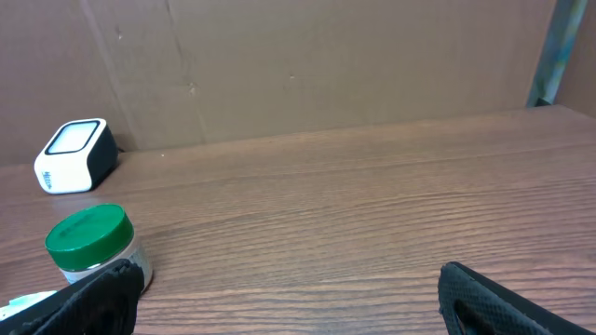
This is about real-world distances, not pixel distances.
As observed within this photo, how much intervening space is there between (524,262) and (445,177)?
0.160 m

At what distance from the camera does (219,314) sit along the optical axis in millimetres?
277

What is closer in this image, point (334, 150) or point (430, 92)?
point (334, 150)

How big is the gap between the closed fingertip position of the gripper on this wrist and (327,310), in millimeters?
199

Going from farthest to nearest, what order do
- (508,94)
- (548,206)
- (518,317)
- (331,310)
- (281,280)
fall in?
(508,94), (548,206), (281,280), (331,310), (518,317)

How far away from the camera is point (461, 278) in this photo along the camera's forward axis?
0.274 ft

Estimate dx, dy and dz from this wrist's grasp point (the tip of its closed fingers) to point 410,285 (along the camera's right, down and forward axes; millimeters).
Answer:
(108, 77, 187)

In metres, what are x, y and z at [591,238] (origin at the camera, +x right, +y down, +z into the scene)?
(0.303, 0.074, 0.306)

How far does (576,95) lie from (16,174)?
1.108 m

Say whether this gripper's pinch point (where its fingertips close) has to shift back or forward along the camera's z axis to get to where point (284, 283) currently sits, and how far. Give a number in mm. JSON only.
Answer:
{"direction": "forward", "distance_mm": 205}

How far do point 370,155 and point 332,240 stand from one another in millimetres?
209

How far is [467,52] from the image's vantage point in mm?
562

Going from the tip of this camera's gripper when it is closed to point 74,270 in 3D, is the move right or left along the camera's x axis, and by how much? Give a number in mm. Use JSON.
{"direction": "left", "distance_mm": 191}

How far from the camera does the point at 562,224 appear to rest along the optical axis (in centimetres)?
32.7

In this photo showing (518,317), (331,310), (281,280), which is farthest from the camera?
(281,280)

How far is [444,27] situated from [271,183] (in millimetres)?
420

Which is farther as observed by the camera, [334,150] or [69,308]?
[334,150]

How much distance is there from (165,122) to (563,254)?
0.639 metres

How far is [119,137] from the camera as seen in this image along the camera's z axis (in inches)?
24.51

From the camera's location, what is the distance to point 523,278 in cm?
27.4

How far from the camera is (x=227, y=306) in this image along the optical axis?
0.283m

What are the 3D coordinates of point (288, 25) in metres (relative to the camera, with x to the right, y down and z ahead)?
(-0.013, -0.248, 0.531)

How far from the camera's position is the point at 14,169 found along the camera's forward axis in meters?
0.619

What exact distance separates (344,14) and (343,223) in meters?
0.371

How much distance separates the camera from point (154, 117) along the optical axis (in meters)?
0.604

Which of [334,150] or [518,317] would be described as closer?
[518,317]

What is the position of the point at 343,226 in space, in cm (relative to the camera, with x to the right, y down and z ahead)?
(5.7, 7.3, 36.3)
